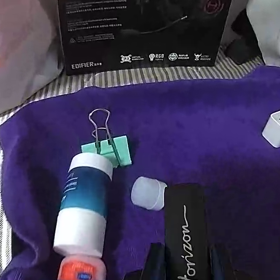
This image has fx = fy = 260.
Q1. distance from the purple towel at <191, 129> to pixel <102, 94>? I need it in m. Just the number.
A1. 0.099

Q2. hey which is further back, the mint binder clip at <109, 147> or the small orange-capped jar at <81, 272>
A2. mint binder clip

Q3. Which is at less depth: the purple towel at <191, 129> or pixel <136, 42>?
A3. purple towel at <191, 129>

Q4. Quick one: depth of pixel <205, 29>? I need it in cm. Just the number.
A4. 31.4

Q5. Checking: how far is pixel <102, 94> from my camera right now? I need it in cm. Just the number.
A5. 25.7

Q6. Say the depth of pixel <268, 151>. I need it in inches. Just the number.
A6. 9.7

